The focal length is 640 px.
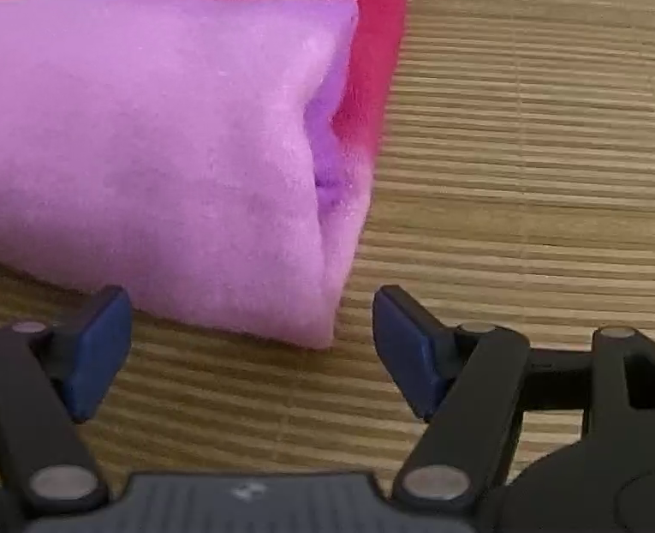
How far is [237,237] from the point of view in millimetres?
159

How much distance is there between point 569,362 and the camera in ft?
0.313

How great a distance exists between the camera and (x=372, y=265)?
0.192 metres

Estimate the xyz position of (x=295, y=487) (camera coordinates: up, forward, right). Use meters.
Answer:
(-0.023, 0.063, -0.003)

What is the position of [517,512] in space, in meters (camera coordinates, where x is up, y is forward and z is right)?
(-0.025, 0.060, 0.020)

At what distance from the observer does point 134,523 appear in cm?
5.6

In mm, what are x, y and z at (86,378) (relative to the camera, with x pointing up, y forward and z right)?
(-19, 98, -39)

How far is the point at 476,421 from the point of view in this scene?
0.254ft

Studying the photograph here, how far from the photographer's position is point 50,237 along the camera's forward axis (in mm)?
168

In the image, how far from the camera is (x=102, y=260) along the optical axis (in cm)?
16.8

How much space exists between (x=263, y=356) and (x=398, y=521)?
0.125m

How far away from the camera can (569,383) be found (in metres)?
0.095

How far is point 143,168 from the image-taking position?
6.26 inches
